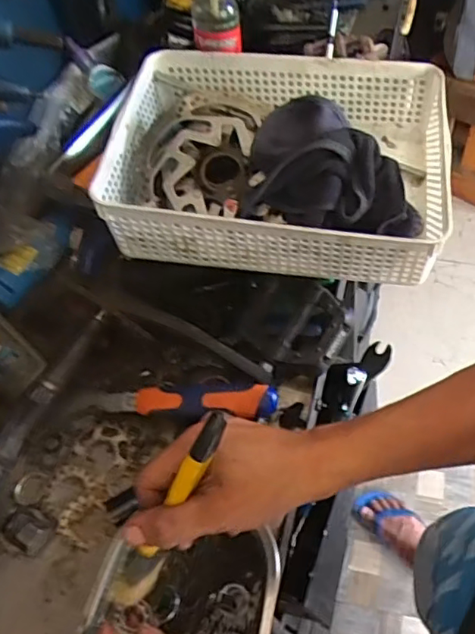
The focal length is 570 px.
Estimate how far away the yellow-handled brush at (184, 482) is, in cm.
37.6
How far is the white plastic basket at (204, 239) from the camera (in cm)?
59.2
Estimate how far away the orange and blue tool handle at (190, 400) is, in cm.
58.1
